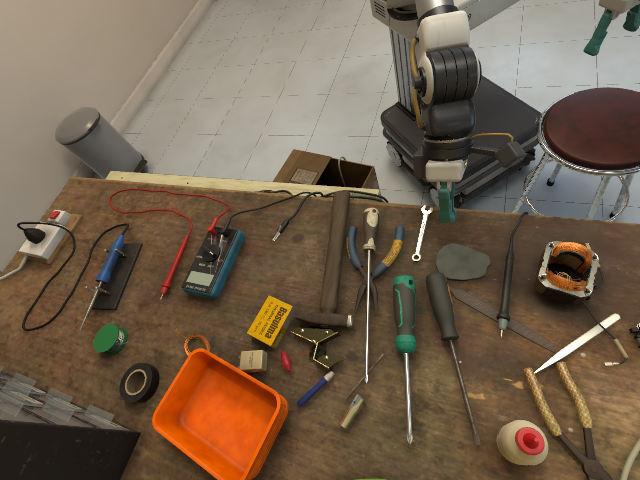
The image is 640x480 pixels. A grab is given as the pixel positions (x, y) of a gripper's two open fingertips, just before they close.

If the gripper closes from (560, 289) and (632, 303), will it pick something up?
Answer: No

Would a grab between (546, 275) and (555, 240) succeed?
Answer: No

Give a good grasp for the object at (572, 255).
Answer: [[529, 264], [603, 285]]

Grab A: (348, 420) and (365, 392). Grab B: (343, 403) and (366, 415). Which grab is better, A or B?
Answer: B

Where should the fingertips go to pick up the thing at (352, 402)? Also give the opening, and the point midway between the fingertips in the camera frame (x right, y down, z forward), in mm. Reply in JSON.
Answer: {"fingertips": [[342, 403], [364, 420]], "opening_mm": 38, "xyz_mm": [46, 238, 505]}

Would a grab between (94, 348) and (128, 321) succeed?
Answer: Yes

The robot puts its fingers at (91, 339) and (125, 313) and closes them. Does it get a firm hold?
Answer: No

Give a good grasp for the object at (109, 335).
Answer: [[102, 359], [123, 322]]

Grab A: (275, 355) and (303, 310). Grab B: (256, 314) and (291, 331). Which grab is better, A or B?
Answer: B

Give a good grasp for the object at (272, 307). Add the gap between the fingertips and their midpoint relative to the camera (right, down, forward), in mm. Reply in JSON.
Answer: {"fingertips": [[259, 346], [287, 301]], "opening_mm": 85, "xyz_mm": [-76, 138, 604]}

